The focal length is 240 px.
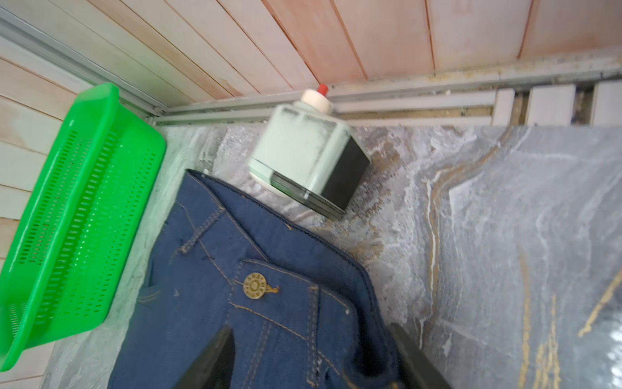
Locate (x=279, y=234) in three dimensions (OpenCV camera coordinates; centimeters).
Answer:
(-3.0, 3.5, 22.6)

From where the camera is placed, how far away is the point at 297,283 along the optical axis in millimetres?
196

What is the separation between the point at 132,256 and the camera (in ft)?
1.229

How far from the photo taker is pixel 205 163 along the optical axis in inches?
13.09

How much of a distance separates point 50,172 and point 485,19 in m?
0.670

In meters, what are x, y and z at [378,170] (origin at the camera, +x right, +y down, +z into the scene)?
(0.053, -0.018, 0.197)

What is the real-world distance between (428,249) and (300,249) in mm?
101

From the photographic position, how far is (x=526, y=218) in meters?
0.140

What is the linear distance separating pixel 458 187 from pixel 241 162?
0.736ft

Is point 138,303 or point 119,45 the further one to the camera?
point 119,45

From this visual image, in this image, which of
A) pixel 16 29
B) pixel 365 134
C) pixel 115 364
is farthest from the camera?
pixel 16 29

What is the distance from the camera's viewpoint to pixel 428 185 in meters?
0.173

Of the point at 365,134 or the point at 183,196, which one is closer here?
the point at 365,134

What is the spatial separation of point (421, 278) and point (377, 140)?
0.104m

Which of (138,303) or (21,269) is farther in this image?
(21,269)

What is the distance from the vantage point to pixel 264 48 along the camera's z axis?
0.296 metres

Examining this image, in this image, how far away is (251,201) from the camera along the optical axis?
255 mm

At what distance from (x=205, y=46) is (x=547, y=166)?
371 millimetres

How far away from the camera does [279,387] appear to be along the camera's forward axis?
0.580ft

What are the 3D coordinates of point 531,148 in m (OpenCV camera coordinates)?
(0.131, -0.025, 0.148)

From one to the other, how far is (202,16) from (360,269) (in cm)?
30.4

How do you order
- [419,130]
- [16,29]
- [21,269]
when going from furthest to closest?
[21,269], [16,29], [419,130]

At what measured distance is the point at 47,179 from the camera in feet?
1.443
